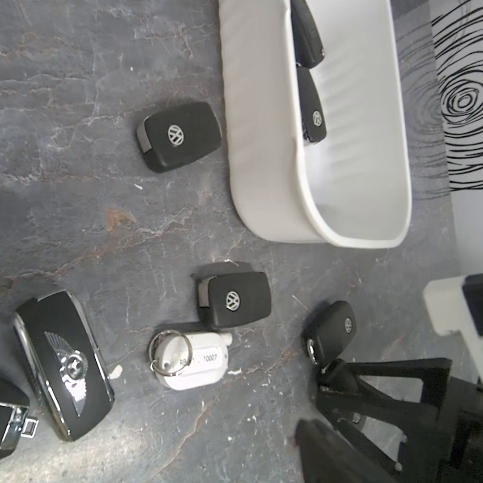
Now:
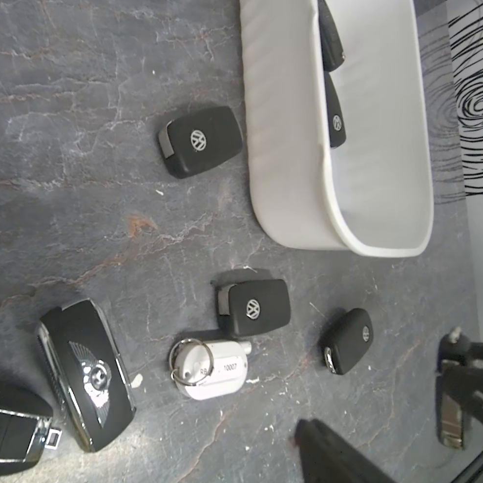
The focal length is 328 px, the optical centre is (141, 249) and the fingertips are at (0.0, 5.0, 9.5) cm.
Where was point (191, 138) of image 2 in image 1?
[168, 133]
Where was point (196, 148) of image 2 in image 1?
[173, 143]
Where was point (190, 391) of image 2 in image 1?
[169, 381]
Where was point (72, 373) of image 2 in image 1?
[48, 364]
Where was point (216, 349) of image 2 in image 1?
[195, 340]
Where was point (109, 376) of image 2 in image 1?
[86, 366]
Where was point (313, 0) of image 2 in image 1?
out of view
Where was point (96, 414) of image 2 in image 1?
[73, 404]
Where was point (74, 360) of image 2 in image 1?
[50, 350]
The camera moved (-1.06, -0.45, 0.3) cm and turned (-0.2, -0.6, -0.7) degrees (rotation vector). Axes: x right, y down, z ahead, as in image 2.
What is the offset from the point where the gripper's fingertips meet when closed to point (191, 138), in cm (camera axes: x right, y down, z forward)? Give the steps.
Same point in image 1: (168, 133)
Lens distortion: small
Corrected for the turn = (168, 133) rotated by (0.2, 0.6, 0.7) degrees = (173, 132)
Disparity in x = 173 − 191 = -18 px
Pixels from centre = 173 − 141 = 32 px
Depth = (focal length × move right − pixels from centre × move ahead) / disparity = (328 × (-1.06) − 32 × 0.3) / (-18) = (-347.68 − 9.6) / (-18) = -357.28 / (-18) = 19.8 cm
Right of the camera ≈ 3.0 cm
Down from the camera ≈ -6.3 cm
Offset = (right, down, depth) − fingertips = (3.0, -6.3, 19.8) − (0.0, 5.0, 9.5) = (3.0, -11.3, 10.3) cm
Between the fingers? no
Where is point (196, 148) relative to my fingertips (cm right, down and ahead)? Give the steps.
Same point in image 1: (173, 143)
Lens distortion: small
Corrected for the turn = (173, 143) rotated by (0.2, 0.6, 0.7) degrees = (178, 142)
Disparity in x = 178 − 196 = -18 px
Pixels from centre = 178 − 141 = 37 px
Depth = (focal length × move right − pixels from centre × move ahead) / disparity = (328 × (-1.06) − 37 × 0.3) / (-18) = (-347.68 − 11.1) / (-18) = -358.78 / (-18) = 19.9 cm
Right of the camera ≈ 3.3 cm
Down from the camera ≈ -5.7 cm
Offset = (right, down, depth) − fingertips = (3.3, -5.7, 19.9) − (0.0, 5.0, 9.5) = (3.3, -10.7, 10.4) cm
Between the fingers? no
